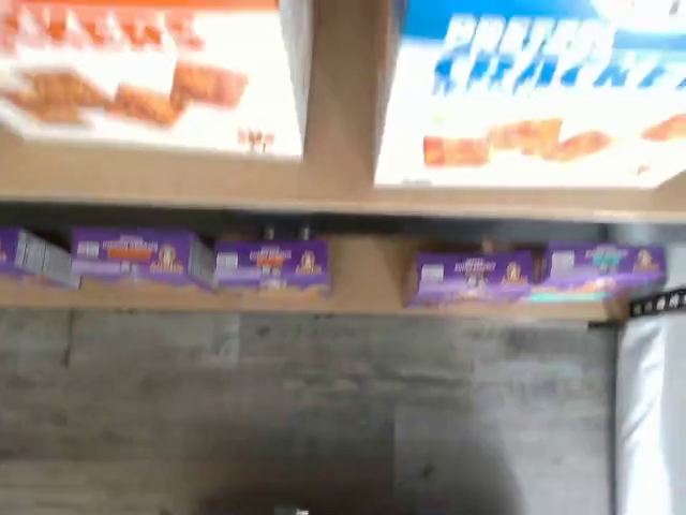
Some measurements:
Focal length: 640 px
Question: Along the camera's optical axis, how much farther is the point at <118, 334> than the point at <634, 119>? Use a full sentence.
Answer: In this image, the point at <118, 334> is behind the point at <634, 119> by roughly 774 mm.

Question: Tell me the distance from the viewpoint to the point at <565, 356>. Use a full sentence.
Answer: The point at <565, 356> lies at roughly 1004 mm from the camera.

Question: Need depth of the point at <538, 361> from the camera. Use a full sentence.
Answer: The point at <538, 361> appears at a camera distance of 1003 mm.

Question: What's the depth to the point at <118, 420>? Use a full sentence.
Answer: Seen from the camera, the point at <118, 420> lies at a depth of 993 mm.

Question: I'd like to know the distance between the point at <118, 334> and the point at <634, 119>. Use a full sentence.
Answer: The distance from the point at <118, 334> to the point at <634, 119> is 917 mm.

